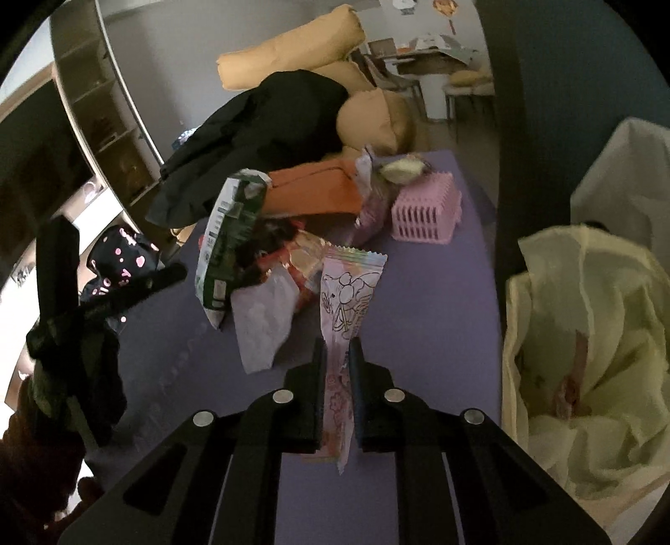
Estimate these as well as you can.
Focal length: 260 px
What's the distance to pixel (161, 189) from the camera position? 573 mm.
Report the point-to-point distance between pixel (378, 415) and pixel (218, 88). 2824 mm.
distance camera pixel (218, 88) 1806 mm.
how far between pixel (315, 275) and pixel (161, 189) 647 mm.
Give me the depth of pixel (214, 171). 509 mm.
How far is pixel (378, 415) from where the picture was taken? 70 mm.
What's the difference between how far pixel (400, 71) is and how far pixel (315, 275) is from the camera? 1708 mm.
